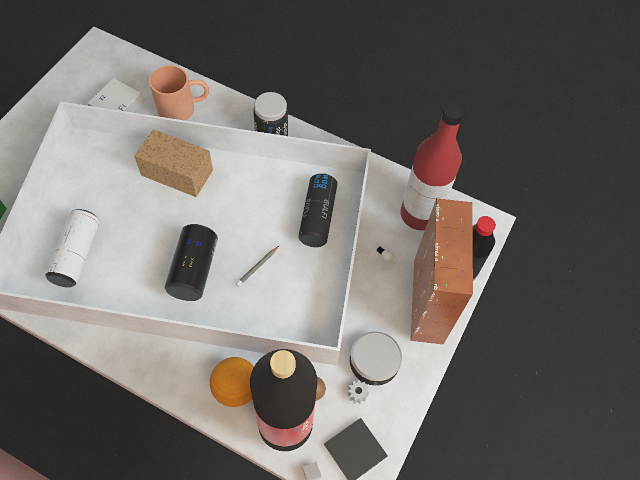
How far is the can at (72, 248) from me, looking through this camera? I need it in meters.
The estimated depth of the can at (72, 248) from the camera is 1.141 meters.
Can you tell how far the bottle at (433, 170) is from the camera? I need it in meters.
The depth of the bottle at (433, 170) is 1.080 meters.
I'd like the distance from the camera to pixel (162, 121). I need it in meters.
Measured from the camera, pixel (162, 121) is 1.262 meters away.
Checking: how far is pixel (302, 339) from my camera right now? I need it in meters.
The estimated depth of pixel (302, 339) from the camera is 1.131 meters.
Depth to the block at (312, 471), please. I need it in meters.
The block at (312, 471) sits 1.010 meters from the camera.
